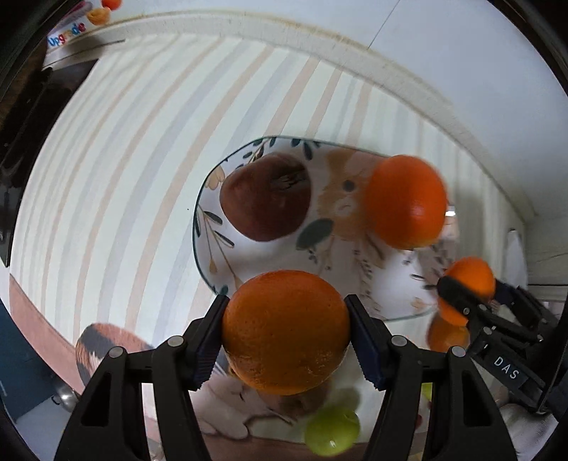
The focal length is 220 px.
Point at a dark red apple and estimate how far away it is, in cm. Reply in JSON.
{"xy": [266, 197], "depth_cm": 12.4}
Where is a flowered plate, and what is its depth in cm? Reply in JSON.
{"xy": [209, 227], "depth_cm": 16.3}
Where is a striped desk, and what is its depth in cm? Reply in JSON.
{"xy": [107, 170], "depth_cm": 16.9}
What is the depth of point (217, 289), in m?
0.15
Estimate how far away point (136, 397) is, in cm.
5.0
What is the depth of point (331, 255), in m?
0.19
